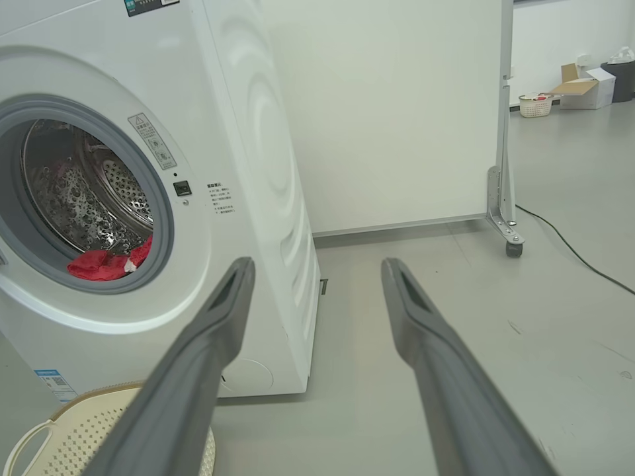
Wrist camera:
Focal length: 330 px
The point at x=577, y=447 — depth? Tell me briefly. Roughly 46.8 cm from the viewpoint.
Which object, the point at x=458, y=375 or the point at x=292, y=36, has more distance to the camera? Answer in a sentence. I think the point at x=292, y=36.
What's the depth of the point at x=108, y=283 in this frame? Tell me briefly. 54.9 cm or so.
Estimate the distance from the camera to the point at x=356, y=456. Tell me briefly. Looks like 52.1 cm.
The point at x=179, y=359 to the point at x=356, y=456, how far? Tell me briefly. About 57.5 cm, straight-line.
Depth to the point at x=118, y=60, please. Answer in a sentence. It's roughly 39.0 cm from the lens.
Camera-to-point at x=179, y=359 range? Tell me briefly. Approximately 6.9 cm.
